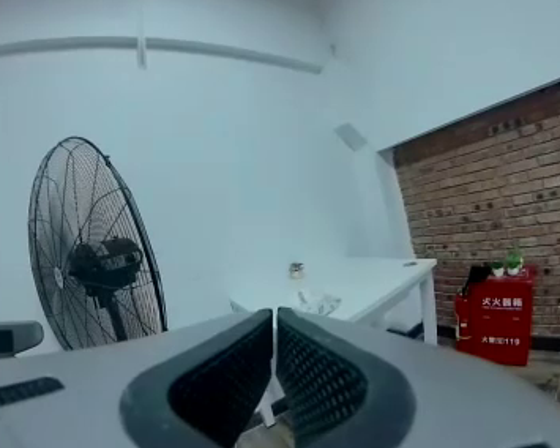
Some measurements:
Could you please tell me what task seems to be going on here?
No clear task is under way yet, as the gripper is empty and simply facing a room with white tables.
How far into the scene is the spot at <321, 300>, counting from the camera in cm?
About 75.9 centimetres.
Checking: how far is the spot at <321, 300> from the spot at pixel <410, 253> in cm?
About 116.3 centimetres.
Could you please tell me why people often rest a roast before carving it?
Resting lets the juices settle back through the meat so that fewer run out when it is cut.
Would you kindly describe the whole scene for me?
A dark gripper points into a room with pale walls, where a large black fan stands on the left and white tables hold a few small items. On the right, a red box with white lettering stands in front of a brick wall, with small green plants on top.
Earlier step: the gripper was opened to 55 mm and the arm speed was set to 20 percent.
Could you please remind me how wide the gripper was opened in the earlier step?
55 mm
Find the distance between the spot at pixel <158, 92> and the spot at pixel <366, 259>. Measure in cm.
About 142.0 centimetres.
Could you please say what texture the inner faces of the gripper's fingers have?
A grid of small raised bumps
